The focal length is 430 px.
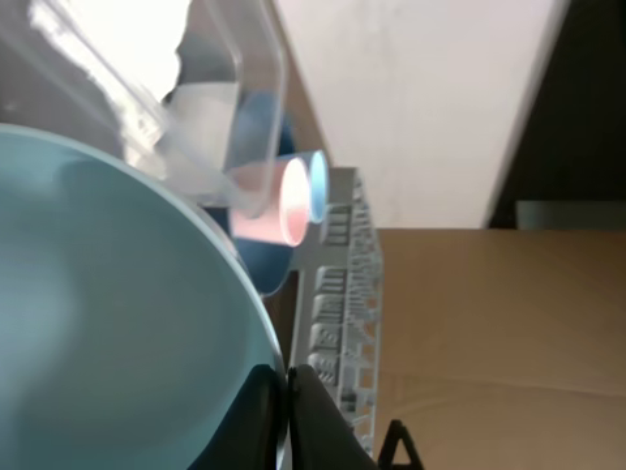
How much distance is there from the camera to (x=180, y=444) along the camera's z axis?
0.416ft

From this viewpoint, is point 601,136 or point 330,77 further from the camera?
point 601,136

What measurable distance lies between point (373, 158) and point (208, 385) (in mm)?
839

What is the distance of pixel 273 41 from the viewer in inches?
11.37

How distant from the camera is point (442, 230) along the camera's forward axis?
49.37 inches

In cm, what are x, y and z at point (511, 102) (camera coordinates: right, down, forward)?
(33.1, -22.2, 73.0)

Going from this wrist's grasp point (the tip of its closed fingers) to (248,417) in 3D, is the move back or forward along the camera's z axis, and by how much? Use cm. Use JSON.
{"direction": "back", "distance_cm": 2.8}

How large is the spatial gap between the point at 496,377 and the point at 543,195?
50.3 centimetres

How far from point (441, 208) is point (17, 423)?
1.101 metres

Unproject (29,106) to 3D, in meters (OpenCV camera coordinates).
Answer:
(-0.147, -0.067, 0.208)

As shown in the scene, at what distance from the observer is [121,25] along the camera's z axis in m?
0.247

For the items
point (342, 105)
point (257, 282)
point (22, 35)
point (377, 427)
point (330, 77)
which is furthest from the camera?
point (377, 427)

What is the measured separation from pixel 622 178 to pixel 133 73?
4.263ft

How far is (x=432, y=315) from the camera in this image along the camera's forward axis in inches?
46.61

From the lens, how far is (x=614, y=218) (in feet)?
3.837

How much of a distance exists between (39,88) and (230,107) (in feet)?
0.412

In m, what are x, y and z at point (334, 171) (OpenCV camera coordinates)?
(0.031, -0.096, 0.646)

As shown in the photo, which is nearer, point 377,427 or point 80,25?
point 80,25

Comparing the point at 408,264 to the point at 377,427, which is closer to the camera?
the point at 377,427

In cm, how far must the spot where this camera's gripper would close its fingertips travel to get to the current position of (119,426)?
6.9

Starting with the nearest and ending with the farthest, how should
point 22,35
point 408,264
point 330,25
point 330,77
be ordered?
point 22,35, point 330,25, point 330,77, point 408,264

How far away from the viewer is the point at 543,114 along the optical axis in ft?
2.819

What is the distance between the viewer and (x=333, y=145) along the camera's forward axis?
880 millimetres

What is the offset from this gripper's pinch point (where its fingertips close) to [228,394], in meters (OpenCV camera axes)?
(-0.017, 0.012, 0.026)

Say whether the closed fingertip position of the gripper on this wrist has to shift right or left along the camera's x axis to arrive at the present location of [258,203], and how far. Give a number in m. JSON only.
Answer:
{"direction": "left", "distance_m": 0.027}

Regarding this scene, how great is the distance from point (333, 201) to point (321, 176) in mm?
154

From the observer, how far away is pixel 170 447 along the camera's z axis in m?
0.128
